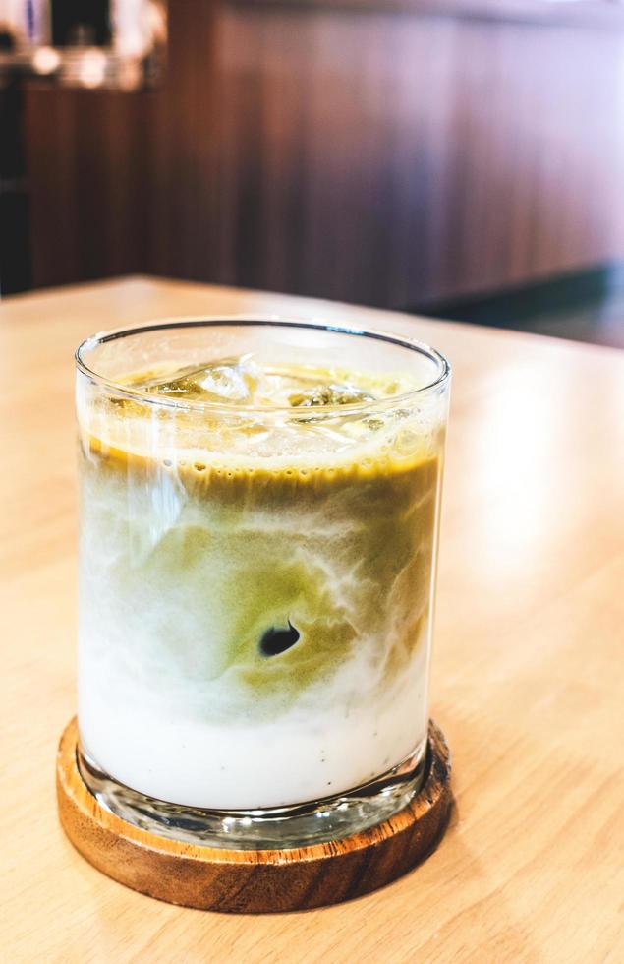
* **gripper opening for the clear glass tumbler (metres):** 0.08
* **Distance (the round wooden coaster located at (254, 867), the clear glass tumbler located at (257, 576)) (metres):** 0.07
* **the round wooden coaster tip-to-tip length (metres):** 0.08
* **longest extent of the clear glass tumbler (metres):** 0.11
